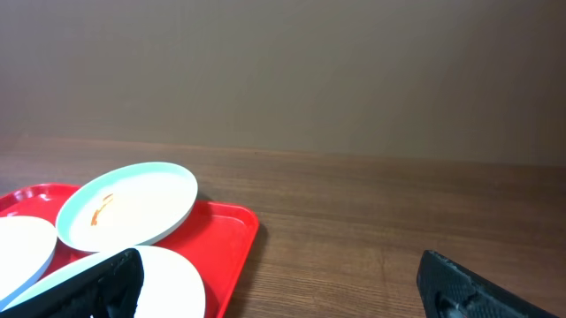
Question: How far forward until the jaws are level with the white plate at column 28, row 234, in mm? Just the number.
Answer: 215

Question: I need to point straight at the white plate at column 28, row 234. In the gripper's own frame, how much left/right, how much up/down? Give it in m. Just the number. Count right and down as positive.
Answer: (-0.323, 0.169)

